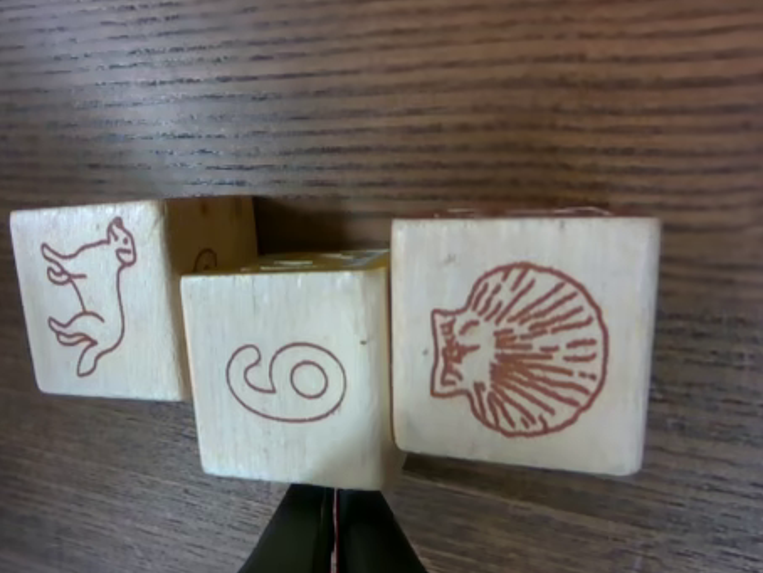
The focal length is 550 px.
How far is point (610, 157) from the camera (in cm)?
8.4
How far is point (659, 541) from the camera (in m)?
0.092
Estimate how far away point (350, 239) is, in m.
0.099
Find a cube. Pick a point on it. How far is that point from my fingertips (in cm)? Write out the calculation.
Where the fingertips would meet: pixel (332, 484), depth: about 9.5 cm
Cube: pixel (106, 254), depth: about 7.9 cm
Forward = object depth - fingertip depth = 7.9 - 9.5 = -1.6 cm
Right of the fingertips: about -3.3 cm
Down from the fingertips: about -3.9 cm
Straight-line distance = sqrt(forward^2 + right^2 + down^2) = sqrt((-1.6)^2 + (-3.3)^2 + (-3.9)^2) = 5.4 cm
